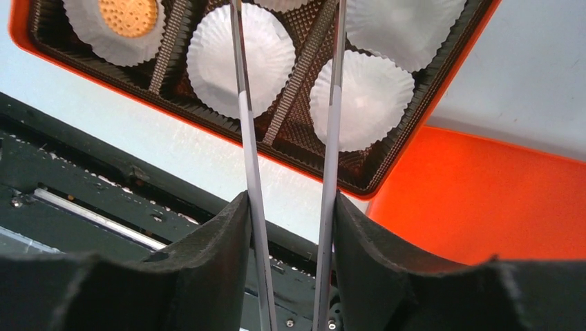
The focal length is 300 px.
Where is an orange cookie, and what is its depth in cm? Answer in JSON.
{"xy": [128, 15], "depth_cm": 25.3}
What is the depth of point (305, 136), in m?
0.295
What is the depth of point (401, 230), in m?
0.337
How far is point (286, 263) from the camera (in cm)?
35.6
